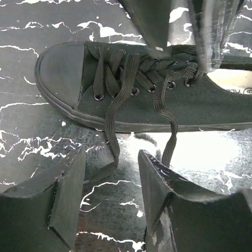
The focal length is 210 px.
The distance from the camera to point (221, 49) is 0.11 m.
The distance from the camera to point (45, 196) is 0.07 m.
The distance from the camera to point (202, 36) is 0.10 m.
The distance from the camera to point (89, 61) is 0.19 m.
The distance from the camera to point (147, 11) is 0.11 m.
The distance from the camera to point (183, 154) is 0.22 m.
